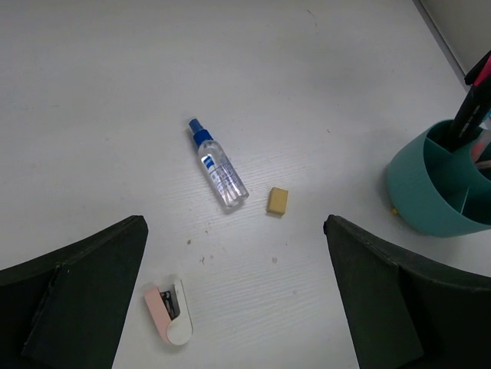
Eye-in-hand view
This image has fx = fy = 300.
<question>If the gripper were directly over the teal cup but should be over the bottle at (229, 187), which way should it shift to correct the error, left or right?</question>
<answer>left</answer>
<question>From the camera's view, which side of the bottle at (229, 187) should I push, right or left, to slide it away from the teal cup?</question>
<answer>right</answer>
